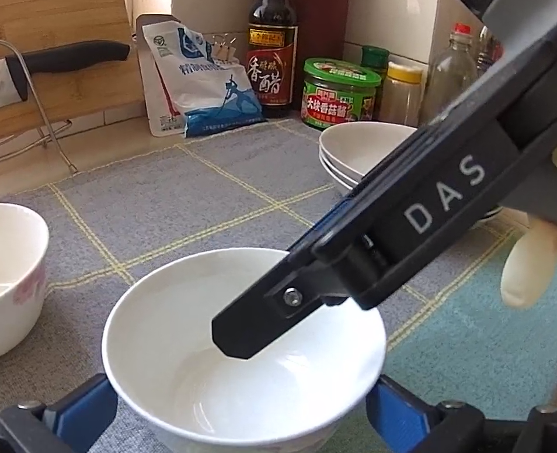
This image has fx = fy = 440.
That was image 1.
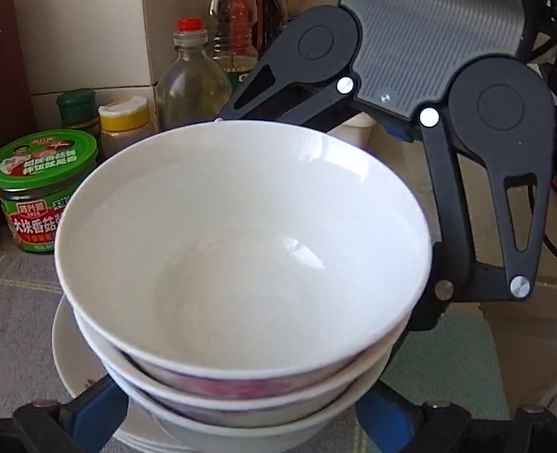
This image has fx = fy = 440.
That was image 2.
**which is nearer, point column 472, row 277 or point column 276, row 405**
Closer: point column 276, row 405

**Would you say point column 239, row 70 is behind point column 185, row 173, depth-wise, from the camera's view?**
yes

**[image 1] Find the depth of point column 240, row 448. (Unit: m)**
0.109 meters or so.

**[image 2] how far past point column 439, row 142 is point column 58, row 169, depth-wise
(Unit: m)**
Point column 58, row 169 sits 0.173 meters further back.

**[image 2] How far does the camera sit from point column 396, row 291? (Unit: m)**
It's about 0.123 meters away.

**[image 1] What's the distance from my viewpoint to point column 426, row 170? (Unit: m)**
Close to 0.088 meters.

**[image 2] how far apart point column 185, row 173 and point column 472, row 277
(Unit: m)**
Looks like 0.108 meters.

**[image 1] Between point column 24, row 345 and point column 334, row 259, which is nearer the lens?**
point column 334, row 259

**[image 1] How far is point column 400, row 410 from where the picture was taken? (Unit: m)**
0.113 meters or so.

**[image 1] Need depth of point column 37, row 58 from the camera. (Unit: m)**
Maybe 0.345 meters.

